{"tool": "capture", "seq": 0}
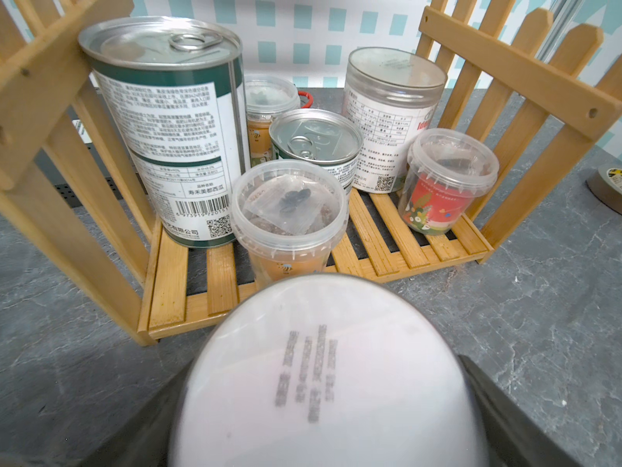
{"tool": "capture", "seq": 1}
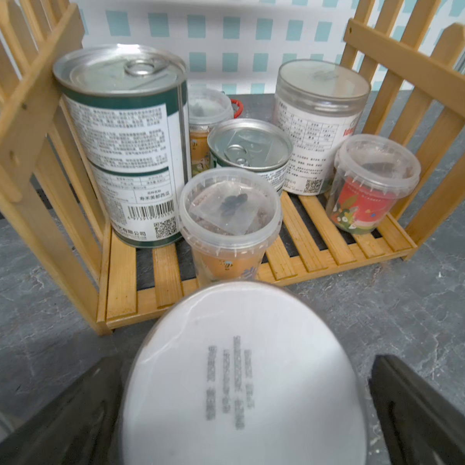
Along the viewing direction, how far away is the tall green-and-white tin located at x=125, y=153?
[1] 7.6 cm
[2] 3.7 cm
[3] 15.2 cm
3
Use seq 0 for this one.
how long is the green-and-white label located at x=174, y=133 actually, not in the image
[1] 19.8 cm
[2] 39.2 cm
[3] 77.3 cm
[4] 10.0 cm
4
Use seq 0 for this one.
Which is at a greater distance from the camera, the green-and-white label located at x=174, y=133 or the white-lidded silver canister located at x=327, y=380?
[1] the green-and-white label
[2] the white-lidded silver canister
1
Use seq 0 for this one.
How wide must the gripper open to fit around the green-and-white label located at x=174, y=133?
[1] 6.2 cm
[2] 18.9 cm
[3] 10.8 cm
1
